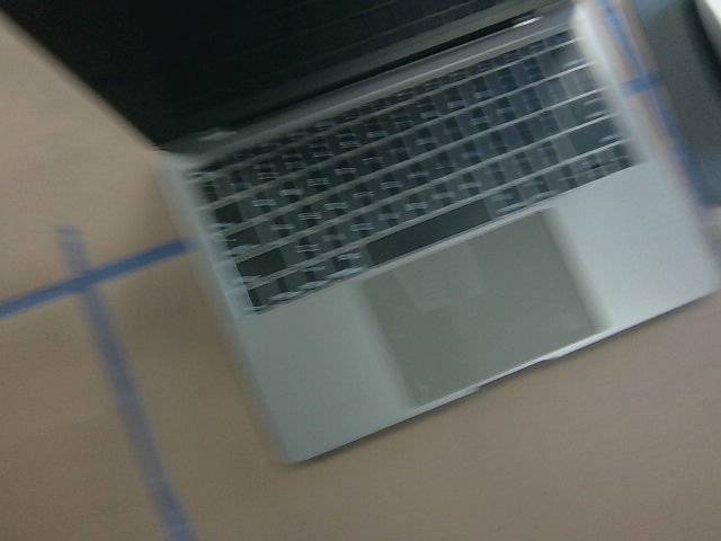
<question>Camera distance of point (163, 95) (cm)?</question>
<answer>28.8 centimeters</answer>
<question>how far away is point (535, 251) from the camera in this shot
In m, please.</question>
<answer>0.341 meters</answer>
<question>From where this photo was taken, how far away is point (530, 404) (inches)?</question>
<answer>13.1 inches</answer>
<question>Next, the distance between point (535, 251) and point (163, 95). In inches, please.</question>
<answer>9.6 inches</answer>
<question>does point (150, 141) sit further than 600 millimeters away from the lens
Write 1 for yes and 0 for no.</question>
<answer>0</answer>
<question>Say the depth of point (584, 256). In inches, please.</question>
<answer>13.4 inches</answer>
